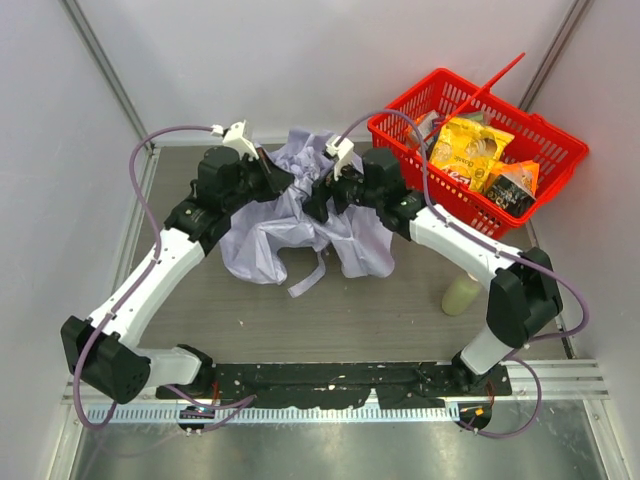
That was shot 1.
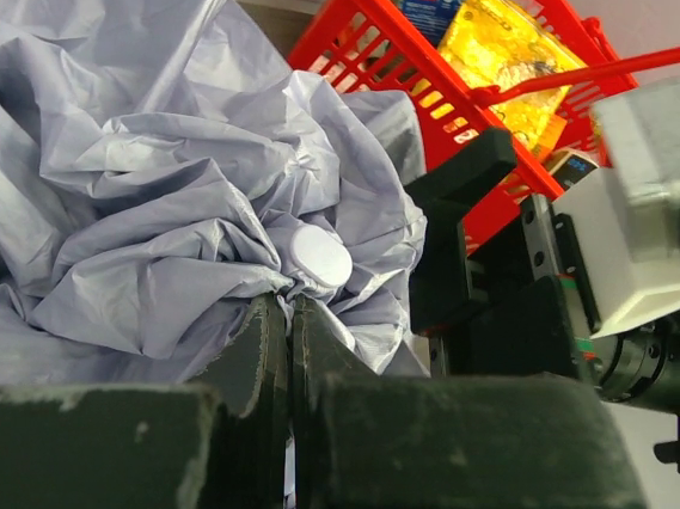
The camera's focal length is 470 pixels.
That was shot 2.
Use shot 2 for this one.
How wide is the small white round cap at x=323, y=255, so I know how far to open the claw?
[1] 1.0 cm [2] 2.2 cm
[2] 2.2 cm
